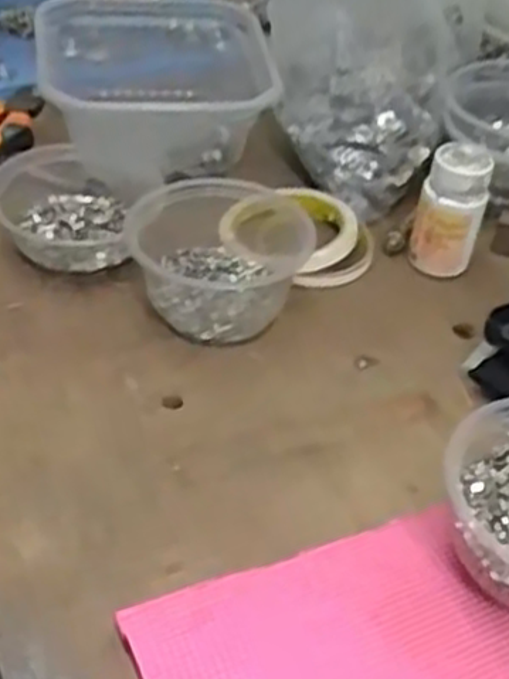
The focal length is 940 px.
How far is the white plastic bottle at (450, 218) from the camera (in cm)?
64.6
